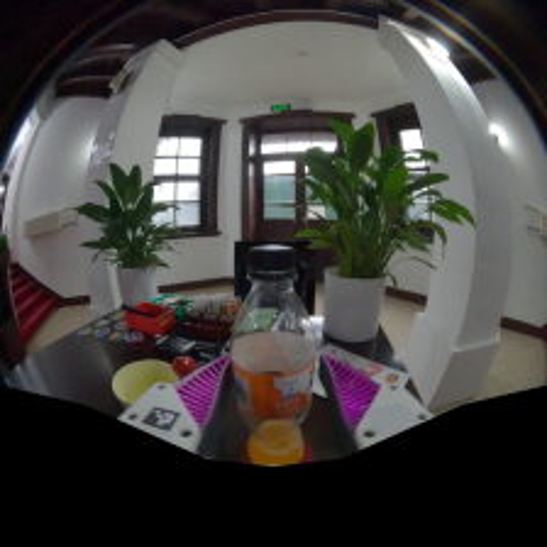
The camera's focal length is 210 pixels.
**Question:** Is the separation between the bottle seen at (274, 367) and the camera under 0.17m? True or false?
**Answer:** true

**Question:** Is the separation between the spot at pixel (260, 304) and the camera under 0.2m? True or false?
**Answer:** true

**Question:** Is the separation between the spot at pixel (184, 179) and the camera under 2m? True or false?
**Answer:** false

